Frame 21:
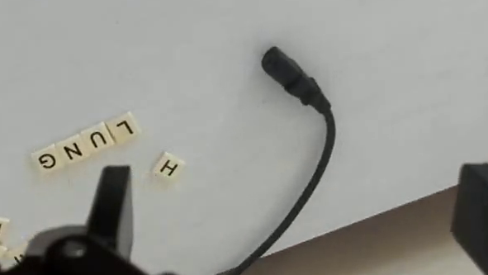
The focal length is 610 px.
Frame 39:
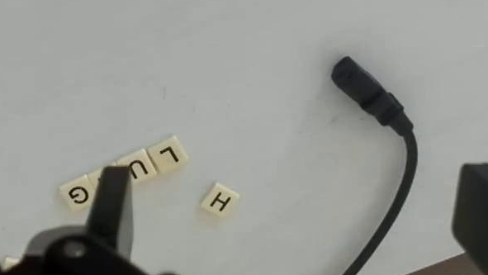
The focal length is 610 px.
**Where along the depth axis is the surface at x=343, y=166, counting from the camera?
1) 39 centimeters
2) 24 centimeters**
1

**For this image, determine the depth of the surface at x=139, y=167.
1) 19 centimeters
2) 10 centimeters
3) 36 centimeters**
3

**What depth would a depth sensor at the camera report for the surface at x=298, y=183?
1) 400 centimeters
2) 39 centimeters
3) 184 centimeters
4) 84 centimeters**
2

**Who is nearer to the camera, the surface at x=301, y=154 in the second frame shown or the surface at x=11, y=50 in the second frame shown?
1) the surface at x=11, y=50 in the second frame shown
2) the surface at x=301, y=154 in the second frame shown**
1

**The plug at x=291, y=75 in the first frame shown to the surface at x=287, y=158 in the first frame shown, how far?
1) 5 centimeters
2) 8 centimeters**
2

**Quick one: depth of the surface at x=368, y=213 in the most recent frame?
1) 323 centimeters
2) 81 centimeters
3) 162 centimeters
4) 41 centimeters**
4

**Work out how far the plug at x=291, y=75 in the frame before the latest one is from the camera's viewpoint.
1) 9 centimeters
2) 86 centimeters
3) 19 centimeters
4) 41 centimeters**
4

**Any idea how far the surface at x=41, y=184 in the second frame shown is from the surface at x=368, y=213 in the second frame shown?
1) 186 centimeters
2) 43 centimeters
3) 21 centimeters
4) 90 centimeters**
3

